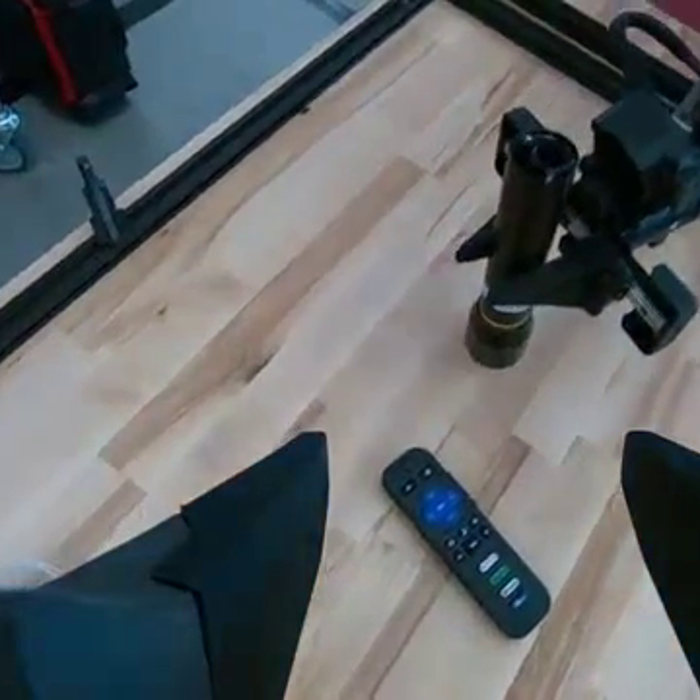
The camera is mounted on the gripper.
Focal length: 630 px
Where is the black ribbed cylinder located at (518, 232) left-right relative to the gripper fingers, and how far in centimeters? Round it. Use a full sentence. The off-center distance of the black ribbed cylinder located at (518, 232) from the gripper centerline is 4 centimeters right.
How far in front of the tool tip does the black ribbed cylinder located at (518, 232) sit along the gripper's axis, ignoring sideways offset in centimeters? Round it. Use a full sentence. The black ribbed cylinder located at (518, 232) lies ahead of the gripper tips, along the gripper axis, by 28 centimeters.
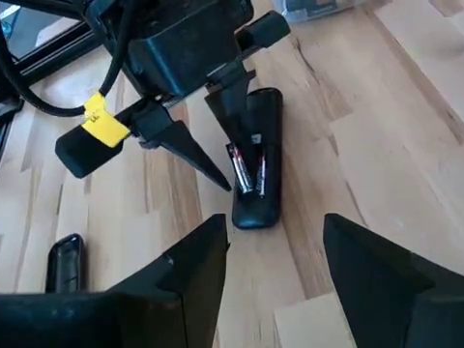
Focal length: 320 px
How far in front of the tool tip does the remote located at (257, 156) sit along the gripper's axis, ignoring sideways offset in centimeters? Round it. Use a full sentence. The remote located at (257, 156) lies ahead of the gripper tips, along the gripper axis, by 16 centimeters.
